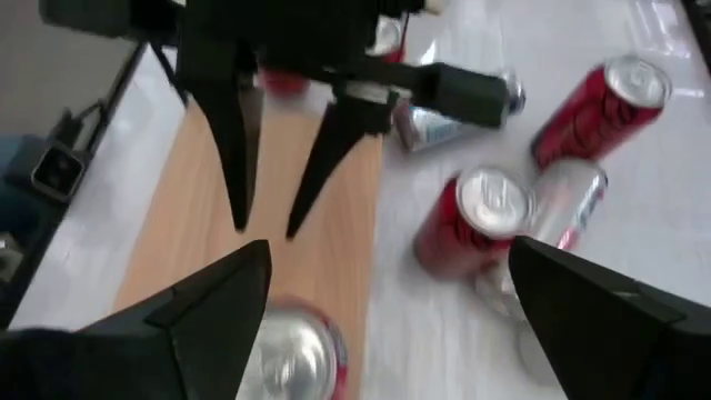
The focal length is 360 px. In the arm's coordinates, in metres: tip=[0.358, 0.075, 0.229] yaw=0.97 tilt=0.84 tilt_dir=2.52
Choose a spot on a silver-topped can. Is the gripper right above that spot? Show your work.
Silver-topped can: pixel (426, 129)
Spot straight below the gripper: (362, 336)
Offset right in the picture ≈ 0.065 m
Offset up in the picture ≈ 0.194 m
Picture right, in the arm's axes = (cos(yaw), sin(yaw)) = (cos(0.97), sin(0.97)) = (0.565, 0.825)
Picture up, in the arm's axes = (-sin(yaw), cos(yaw)) = (-0.825, 0.565)
Move = offset right × picture right + offset up × picture up = 0.065 × (0.565, 0.825) + 0.194 × (-0.825, 0.565) = (-0.123, 0.163) m
Goal = tip + move = (0.358, 0.075) + (-0.123, 0.163) = (0.235, 0.238) m
Distance to move = √((-0.123)² + 0.163²) = 0.204 m
Lined up (within 0.02 m)? 0.204 ≥ 0.02, so no
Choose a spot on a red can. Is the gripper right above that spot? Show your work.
Red can: pixel (616, 101)
Spot straight below the gripper: (362, 336)
Offset right in the picture ≈ 0.202 m
Offset up in the picture ≈ 0.169 m
Picture right, in the arm's axes = (cos(yaw), sin(yaw)) = (cos(0.97), sin(0.97)) = (0.565, 0.825)
Picture up, in the arm's axes = (-sin(yaw), cos(yaw)) = (-0.825, 0.565)
Move = offset right × picture right + offset up × picture up = 0.202 × (0.565, 0.825) + 0.169 × (-0.825, 0.565) = (-0.025, 0.262) m
Goal = tip + move = (0.358, 0.075) + (-0.025, 0.262) = (0.333, 0.337) m
Distance to move = √((-0.025)² + 0.262²) = 0.263 m
Lined up (within 0.02 m)? 0.263 ≥ 0.02, so no
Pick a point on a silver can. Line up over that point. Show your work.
Silver can: pixel (571, 187)
Spot straight below the gripper: (362, 336)
Offset right in the picture ≈ 0.191 m
Offset up in the picture ≈ 0.127 m
Picture right, in the arm's axes = (cos(yaw), sin(yaw)) = (cos(0.97), sin(0.97)) = (0.565, 0.825)
Picture up, in the arm's axes = (-sin(yaw), cos(yaw)) = (-0.825, 0.565)
Move = offset right × picture right + offset up × picture up = 0.191 × (0.565, 0.825) + 0.127 × (-0.825, 0.565) = (0.003, 0.229) m
Goal = tip + move = (0.358, 0.075) + (0.003, 0.229) = (0.361, 0.304) m
Distance to move = √(0.003² + 0.229²) = 0.229 m
Lined up before moving (within 0.02 m)? 0.229 ≥ 0.02, so no
